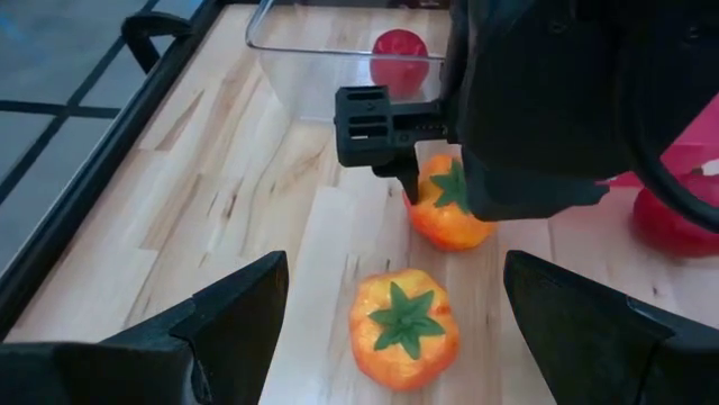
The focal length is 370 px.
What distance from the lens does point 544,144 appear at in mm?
105

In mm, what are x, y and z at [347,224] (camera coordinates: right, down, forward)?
(-14, 17, 340)

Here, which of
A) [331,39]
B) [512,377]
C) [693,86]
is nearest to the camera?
[693,86]

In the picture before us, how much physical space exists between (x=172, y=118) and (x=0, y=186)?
167.0cm

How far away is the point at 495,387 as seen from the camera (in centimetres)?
26.0

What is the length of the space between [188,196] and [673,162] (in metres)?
0.44

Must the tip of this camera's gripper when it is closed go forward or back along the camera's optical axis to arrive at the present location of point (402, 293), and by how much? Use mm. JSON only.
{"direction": "forward", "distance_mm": 126}

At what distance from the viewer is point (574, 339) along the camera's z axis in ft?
0.25

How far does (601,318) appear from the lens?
6.8cm

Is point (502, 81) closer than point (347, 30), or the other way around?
point (502, 81)

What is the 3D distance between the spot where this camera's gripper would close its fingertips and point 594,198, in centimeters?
11.0

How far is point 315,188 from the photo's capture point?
1.193 ft

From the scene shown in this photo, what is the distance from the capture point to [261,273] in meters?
0.09

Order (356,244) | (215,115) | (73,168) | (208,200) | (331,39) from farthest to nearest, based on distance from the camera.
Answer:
(73,168) → (331,39) → (215,115) → (208,200) → (356,244)

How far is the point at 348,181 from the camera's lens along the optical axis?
366 millimetres

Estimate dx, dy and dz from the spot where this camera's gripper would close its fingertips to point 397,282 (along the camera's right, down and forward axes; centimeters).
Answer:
(1.2, 3.1, 13.1)

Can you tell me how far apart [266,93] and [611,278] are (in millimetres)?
405

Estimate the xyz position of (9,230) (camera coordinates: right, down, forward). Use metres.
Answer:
(-1.351, 0.089, 1.379)

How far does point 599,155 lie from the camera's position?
10.6cm

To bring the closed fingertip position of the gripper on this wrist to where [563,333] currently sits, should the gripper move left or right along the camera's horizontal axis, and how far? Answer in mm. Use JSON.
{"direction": "right", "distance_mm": 34}

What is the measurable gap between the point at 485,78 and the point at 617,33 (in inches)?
1.16

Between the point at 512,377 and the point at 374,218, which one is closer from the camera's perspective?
the point at 512,377

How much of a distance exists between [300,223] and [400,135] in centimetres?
17.0

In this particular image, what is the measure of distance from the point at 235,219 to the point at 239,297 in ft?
0.96

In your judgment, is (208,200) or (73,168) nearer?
(208,200)

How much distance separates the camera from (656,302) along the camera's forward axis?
28.4 centimetres

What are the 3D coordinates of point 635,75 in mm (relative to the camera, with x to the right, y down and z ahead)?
(66, -32, 87)
